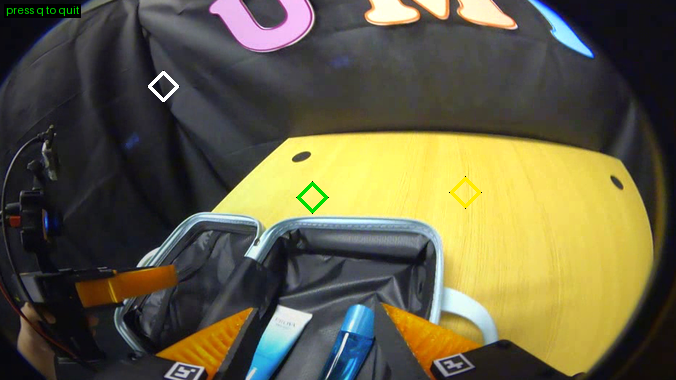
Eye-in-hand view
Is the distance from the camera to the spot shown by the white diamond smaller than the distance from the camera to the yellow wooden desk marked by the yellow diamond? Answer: no
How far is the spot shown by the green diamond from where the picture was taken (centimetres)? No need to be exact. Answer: 50
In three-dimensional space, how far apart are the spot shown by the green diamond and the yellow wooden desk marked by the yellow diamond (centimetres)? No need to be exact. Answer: 32
